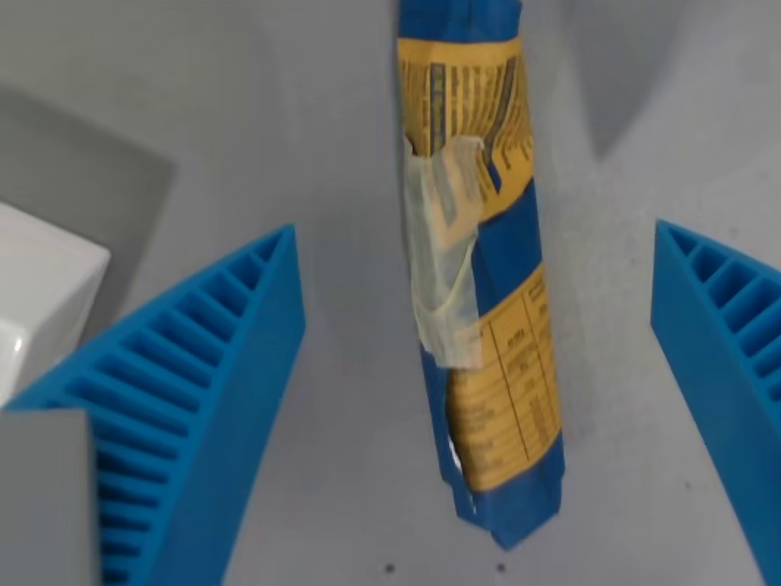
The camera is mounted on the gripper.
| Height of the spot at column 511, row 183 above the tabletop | 1.8 centimetres |
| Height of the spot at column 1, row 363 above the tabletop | 4.7 centimetres |
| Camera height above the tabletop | 22.6 centimetres |
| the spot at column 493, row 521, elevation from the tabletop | 3.5 centimetres |
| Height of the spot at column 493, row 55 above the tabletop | 3.4 centimetres |
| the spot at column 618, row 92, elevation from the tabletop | 0.0 centimetres |
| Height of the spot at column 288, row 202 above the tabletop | 0.0 centimetres |
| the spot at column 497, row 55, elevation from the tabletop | 3.4 centimetres |
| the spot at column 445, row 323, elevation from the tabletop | 3.6 centimetres |
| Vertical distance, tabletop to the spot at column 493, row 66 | 3.4 centimetres |
